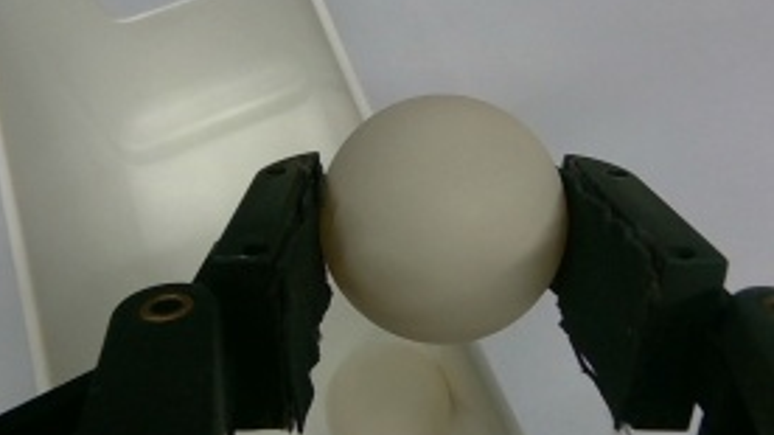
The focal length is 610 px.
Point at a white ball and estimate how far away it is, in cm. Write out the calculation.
Position in the image: (444, 206)
Opposite edges: (444, 96), (444, 340)
Size in pixels = 340 - 96 = 244 px
Actual size ~ 3.9 cm
Distance from the camera = focal length * actual size / size in pixels = 610 * 3.9 / 244 = 9.8 cm
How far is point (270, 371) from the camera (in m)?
0.078
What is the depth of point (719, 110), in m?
0.256
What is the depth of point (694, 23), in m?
0.273
